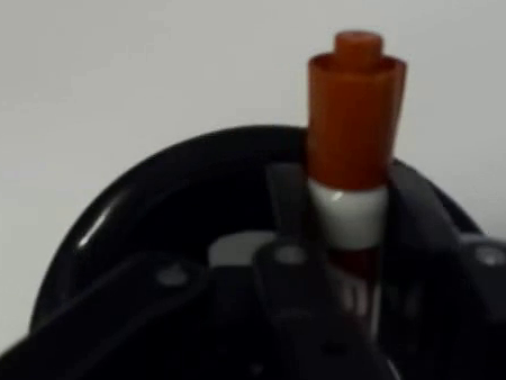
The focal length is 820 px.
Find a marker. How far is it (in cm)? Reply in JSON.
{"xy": [354, 73], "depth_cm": 14.7}
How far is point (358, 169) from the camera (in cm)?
15.0
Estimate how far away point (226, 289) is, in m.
0.126
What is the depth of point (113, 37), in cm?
29.6
